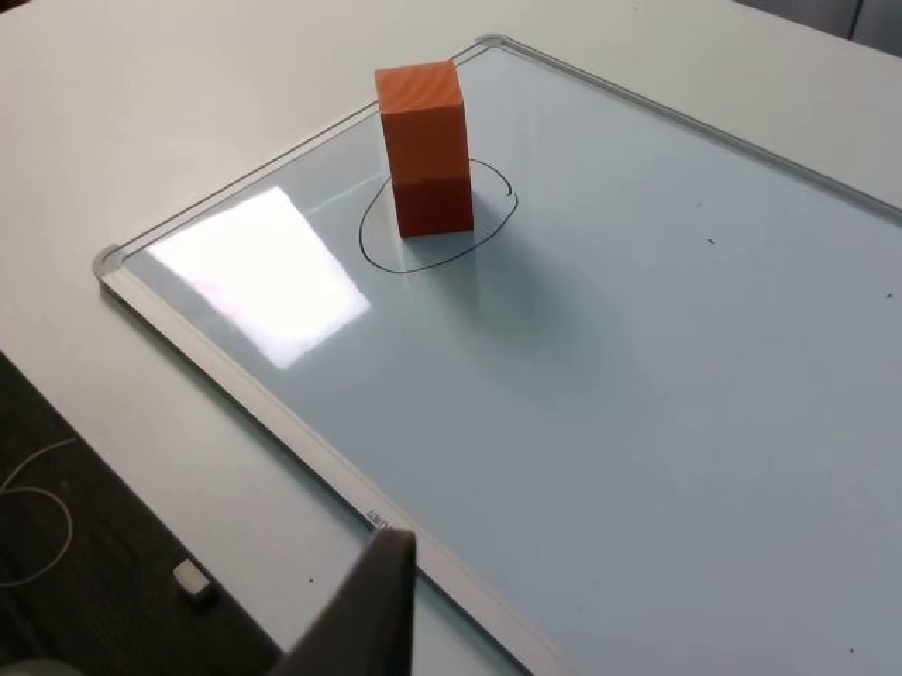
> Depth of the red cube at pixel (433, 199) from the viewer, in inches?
Maybe 21.5 inches.
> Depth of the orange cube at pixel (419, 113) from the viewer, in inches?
Maybe 19.5 inches.
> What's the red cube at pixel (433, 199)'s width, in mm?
My estimate is 48 millimeters.
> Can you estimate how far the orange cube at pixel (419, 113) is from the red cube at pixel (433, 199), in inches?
Just about 2.6 inches.
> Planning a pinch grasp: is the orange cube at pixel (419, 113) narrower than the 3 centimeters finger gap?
no
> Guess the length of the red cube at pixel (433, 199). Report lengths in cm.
10.6 centimeters end to end.
